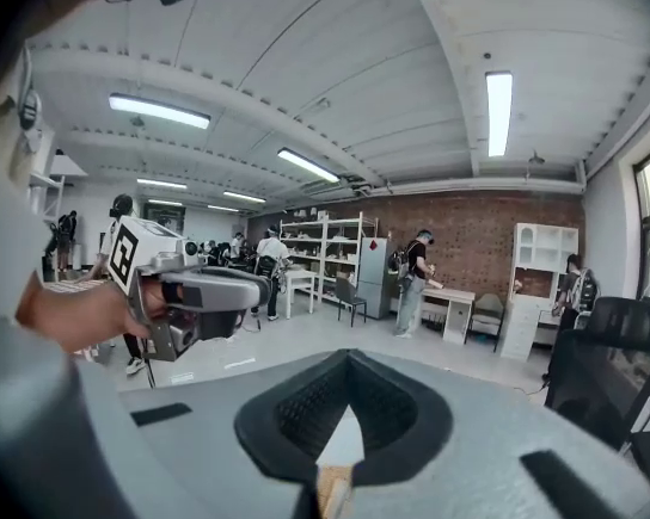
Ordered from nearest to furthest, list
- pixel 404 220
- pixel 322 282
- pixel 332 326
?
pixel 332 326, pixel 404 220, pixel 322 282

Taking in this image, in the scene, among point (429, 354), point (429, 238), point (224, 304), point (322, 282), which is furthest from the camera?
point (322, 282)

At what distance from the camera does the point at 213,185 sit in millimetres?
4821

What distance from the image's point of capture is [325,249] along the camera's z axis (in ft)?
13.598

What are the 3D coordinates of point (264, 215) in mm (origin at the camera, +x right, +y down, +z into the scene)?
(-2095, -1513, 6073)

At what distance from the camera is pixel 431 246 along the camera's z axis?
2.942 meters

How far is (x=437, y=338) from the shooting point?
2.376 meters

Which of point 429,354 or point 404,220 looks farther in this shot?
point 404,220

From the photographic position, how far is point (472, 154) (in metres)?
1.706

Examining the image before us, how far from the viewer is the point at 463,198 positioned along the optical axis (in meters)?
2.511

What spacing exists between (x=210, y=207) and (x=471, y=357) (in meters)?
7.472

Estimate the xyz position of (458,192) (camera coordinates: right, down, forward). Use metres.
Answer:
(2.332, -1.213, 2.567)

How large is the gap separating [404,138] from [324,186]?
2189 mm

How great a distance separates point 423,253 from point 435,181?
1351 mm

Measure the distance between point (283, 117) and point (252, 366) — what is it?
2924mm

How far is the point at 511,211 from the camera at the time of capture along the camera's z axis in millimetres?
1925

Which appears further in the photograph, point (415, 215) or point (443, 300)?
point (415, 215)

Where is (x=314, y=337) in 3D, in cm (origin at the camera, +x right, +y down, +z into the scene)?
(-16.2, 110.6, 246.2)

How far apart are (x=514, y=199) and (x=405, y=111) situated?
226.6cm

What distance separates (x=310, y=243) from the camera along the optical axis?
4.984m

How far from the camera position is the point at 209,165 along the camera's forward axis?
11.633 ft

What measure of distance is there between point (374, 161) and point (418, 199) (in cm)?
112.9

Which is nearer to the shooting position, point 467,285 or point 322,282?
point 467,285
